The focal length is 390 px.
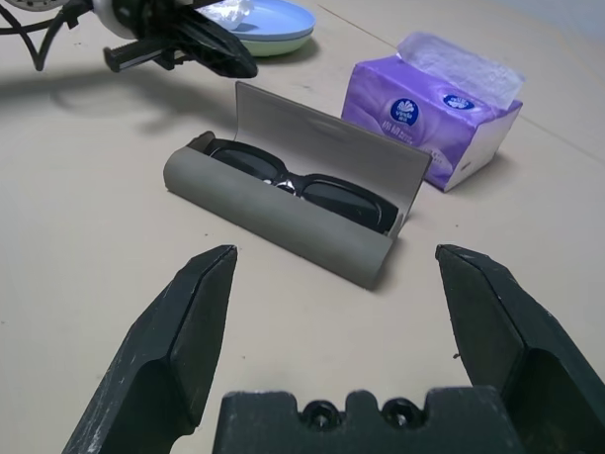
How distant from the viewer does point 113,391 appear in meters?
0.069

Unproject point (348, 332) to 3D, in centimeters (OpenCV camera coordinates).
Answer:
(2.4, 5.5, 20.4)

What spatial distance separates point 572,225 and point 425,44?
0.194 m

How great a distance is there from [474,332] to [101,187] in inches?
9.41

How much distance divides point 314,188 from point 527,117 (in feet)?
1.198

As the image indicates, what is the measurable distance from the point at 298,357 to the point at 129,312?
3.34 inches

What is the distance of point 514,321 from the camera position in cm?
8.4

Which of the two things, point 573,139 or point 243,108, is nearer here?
point 243,108

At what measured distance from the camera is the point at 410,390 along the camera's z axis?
0.186 meters

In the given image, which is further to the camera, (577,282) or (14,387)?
(577,282)

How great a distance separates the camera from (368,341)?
0.662 ft

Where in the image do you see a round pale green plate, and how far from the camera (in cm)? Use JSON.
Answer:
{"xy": [282, 47], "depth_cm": 47.1}

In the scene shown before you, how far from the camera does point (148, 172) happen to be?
273 mm

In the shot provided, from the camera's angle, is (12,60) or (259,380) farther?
(12,60)

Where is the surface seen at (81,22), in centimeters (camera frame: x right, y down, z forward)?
(-26.8, -24.9, 46.6)

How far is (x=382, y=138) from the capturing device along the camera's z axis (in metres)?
0.270

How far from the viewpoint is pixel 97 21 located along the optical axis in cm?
47.6

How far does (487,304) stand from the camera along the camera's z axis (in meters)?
0.095
